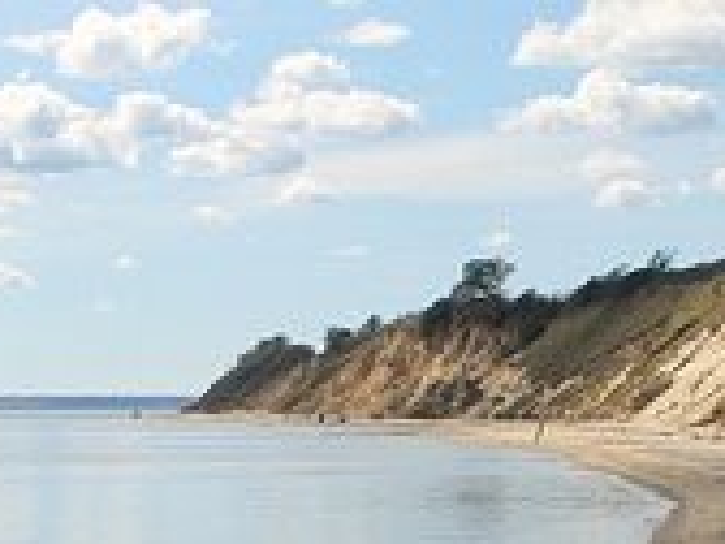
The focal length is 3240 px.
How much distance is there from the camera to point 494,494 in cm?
5683

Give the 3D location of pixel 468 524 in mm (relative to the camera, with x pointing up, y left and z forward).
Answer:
(-3577, -1500, 45882)

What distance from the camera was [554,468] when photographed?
239 ft

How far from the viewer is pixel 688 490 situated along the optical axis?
54087mm

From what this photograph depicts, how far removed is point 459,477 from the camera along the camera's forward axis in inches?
2639

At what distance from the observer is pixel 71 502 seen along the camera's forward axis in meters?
55.9

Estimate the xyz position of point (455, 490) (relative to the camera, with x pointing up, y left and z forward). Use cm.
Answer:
(-399, -170, 5926)

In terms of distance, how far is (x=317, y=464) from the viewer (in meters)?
78.2

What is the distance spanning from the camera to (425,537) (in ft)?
140

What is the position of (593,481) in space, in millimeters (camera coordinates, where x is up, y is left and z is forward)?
(-4045, -4465, 62524)

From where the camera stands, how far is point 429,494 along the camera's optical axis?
2257 inches

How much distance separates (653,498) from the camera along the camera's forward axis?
5220 centimetres
